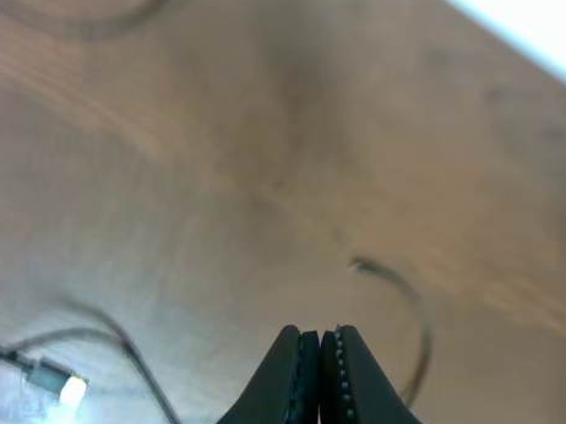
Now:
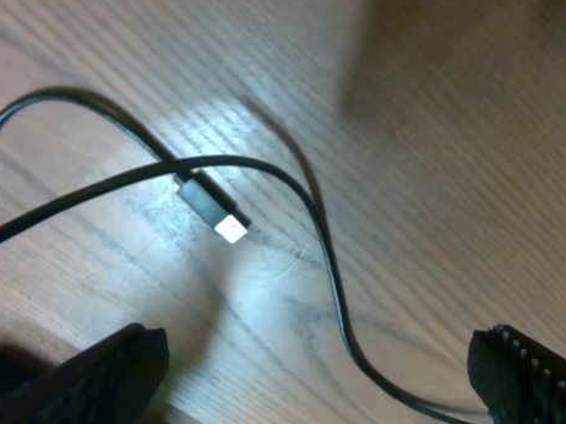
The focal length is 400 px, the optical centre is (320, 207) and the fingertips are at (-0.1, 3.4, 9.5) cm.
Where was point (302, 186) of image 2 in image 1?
[113, 335]
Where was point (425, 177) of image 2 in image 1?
[194, 310]
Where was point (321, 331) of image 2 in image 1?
out of view
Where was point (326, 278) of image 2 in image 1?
[153, 402]
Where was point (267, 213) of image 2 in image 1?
[97, 368]
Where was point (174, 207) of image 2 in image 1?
[24, 395]
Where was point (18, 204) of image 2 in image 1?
out of view
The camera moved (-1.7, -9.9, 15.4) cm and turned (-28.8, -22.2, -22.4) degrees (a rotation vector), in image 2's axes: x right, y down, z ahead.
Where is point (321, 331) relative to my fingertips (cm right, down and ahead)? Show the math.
Same point in image 1: out of view, so can't triangulate
Estimated depth ≈ 23.9 cm
Right of the camera = (x - centre x) * depth / focal length = (321 - 320) * 23.9 / 400 = 0.1 cm
Down from the camera = (y - centre y) * depth / focal length = (331 - 207) * 23.9 / 400 = 7.4 cm
Offset = (right, down, depth) - fingertips = (0.1, 7.4, 23.9) - (-0.1, 3.4, 9.5) = (0.2, 4.0, 14.4) cm
Is that point where the fingertips would close? no
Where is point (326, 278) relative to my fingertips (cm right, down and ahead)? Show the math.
Same point in image 1: (153, 402)
Lens distortion: small
Corrected for the turn = (153, 402) rotated by (28.8, 22.2, 22.4) degrees = (307, 146)
Parallax in y = 146 - 278 = -132 px
Pixels from centre = 146 - 207 = -61 px
Depth = (focal length * move down - pixels from centre * move ahead) / parallax = (400 * (-9.9) - (-61) * 15.4) / (-132) = (-3960 - (-939.4)) / (-132) = -3020.6 / (-132) = 22.9 cm
Right of the camera = (x - centre x) * depth / focal length = (326 - 320) * 22.9 / 400 = 0.3 cm
Down from the camera = (y - centre y) * depth / focal length = (278 - 207) * 22.9 / 400 = 4.1 cm
Offset = (right, down, depth) - fingertips = (0.3, 4.1, 22.9) - (-0.1, 3.4, 9.5) = (0.4, 0.7, 13.4) cm
Is that point where the fingertips would close? no
